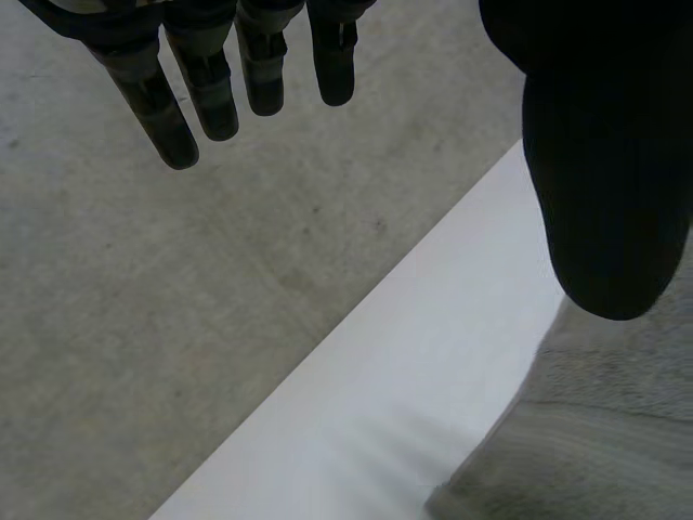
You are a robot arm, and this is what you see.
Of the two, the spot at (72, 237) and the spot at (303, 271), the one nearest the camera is the spot at (72, 237).
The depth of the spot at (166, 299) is 61 centimeters.
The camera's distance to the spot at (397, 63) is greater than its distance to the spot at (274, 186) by 11 centimeters.
